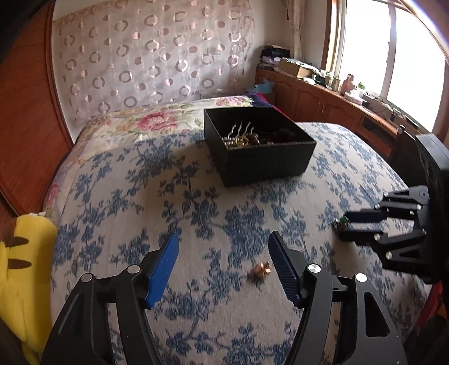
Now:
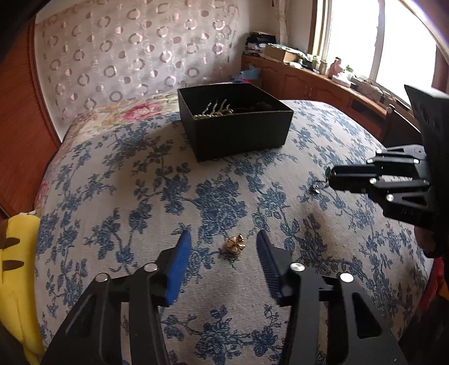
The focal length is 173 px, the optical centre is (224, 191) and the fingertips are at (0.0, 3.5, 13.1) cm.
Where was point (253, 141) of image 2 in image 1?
[278, 170]
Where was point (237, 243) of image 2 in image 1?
[264, 268]
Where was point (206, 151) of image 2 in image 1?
[233, 178]
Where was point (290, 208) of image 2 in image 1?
[309, 236]
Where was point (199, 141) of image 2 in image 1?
[229, 169]
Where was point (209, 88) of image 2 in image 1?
[234, 109]
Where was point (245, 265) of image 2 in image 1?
[269, 288]
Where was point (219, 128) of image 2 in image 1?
[249, 158]
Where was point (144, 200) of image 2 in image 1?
[174, 223]
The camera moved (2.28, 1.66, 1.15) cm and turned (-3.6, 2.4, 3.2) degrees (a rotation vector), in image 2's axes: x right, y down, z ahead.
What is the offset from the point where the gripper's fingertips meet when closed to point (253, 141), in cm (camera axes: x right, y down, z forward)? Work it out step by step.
Match in image 1: (278, 170)
Lens distortion: small
With the camera's turn undone = (278, 170) rotated by (3.6, -2.4, -3.2) degrees = (269, 156)
Shift in x = 269 - 253 = 16 px
Pixels from centre = 269 - 224 = 45 px
Depth = (focal length · move right - pixels from centre · move ahead) / shift = (173 · 2.28 - 45 · 1.15) / 16 = (394.44 - 51.75) / 16 = 342.69 / 16 = 21.4 cm
Right of the camera ≈ 3.8 cm
Down from the camera ≈ -6.4 cm
From the fingertips = (right, down, depth) - fingertips = (3.8, -6.4, 21.4) - (0.0, 3.5, 13.1) = (3.8, -9.9, 8.3) cm
If I closed now, would that point be between the fingertips? no
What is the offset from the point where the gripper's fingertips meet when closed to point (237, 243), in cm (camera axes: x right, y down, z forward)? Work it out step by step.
Match in image 1: (264, 268)
Lens distortion: too large to triangulate
Estimated depth ≈ 13.3 cm
Right of the camera = (x - centre x) · depth / focal length = (237 - 224) · 13.3 / 173 = 1.0 cm
Down from the camera = (y - centre y) · depth / focal length = (243 - 191) · 13.3 / 173 = 4.0 cm
From the fingertips = (right, down, depth) - fingertips = (1.0, 4.0, 13.3) - (0.0, 3.5, 13.1) = (1.0, 0.5, 0.2) cm
If I closed now, would that point be between the fingertips? yes
